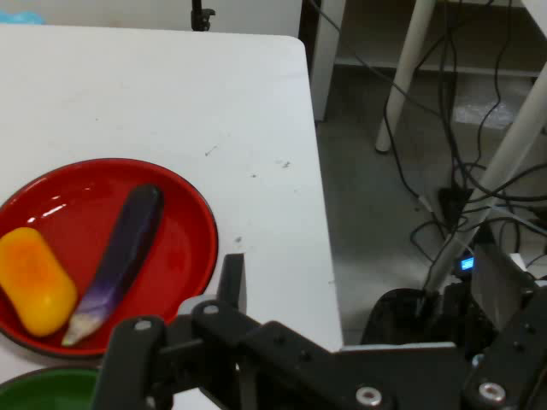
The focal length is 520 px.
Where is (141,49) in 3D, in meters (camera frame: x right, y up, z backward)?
(-0.199, 0.234, -0.783)

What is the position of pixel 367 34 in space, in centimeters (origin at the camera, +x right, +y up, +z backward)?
(28.9, 52.5, -160.3)

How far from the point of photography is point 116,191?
0.601m

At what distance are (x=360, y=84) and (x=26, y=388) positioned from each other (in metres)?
1.600

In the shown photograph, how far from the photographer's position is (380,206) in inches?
59.16

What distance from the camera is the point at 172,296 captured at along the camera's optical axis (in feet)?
1.740

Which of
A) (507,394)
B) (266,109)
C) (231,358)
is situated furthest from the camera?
(266,109)

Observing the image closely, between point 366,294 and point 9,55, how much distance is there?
0.947 m

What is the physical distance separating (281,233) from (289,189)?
68 mm

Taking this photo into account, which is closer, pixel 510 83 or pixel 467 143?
pixel 467 143

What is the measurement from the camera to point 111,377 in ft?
0.346

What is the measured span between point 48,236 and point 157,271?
0.414ft

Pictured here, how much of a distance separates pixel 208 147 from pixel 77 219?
0.186 m

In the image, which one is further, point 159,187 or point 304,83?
point 304,83

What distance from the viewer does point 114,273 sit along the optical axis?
1.674ft

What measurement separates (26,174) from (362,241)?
3.203 ft

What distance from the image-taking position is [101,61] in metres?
0.755

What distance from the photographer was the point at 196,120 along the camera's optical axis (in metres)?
0.697

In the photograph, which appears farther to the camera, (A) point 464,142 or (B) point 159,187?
(A) point 464,142

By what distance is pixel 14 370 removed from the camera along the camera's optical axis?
18.67 inches

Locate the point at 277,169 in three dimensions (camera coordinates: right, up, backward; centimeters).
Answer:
(0.4, 4.4, -65.6)

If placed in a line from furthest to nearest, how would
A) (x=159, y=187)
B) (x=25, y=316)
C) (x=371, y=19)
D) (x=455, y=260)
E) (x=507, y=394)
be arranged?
(x=371, y=19) → (x=455, y=260) → (x=159, y=187) → (x=25, y=316) → (x=507, y=394)

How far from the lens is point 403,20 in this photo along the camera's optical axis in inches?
65.65
